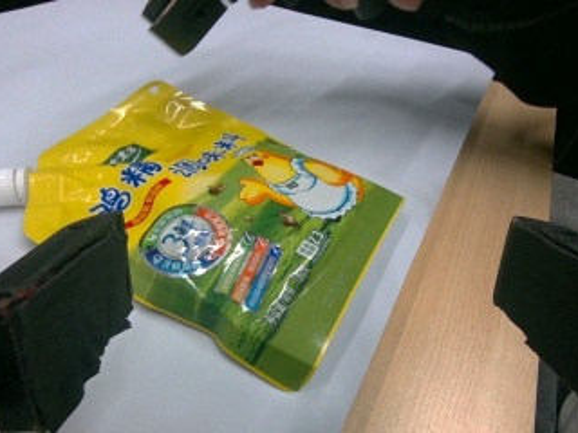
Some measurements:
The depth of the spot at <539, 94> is 11.9 inches.
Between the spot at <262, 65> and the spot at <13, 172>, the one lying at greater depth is the spot at <262, 65>.
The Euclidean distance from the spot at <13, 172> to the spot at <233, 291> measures 5.6 inches.
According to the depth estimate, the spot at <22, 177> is 8.0 inches from the camera.
